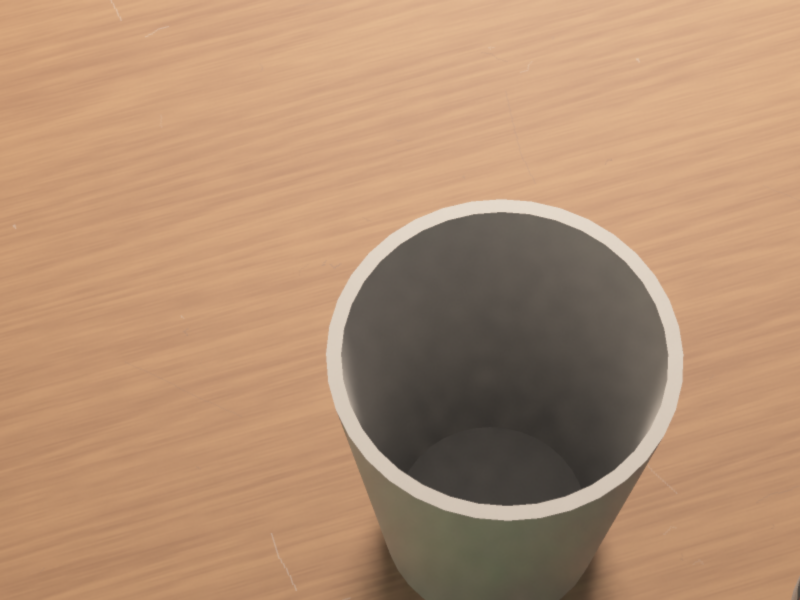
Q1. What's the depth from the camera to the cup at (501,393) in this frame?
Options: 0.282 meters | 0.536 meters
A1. 0.536 meters

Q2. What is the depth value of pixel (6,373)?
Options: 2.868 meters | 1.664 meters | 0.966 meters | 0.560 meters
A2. 0.560 meters

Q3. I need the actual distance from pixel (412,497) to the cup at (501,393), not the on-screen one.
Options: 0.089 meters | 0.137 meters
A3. 0.089 meters

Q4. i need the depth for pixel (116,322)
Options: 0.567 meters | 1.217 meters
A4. 0.567 meters

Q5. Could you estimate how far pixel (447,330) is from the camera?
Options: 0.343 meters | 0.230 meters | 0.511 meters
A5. 0.511 meters

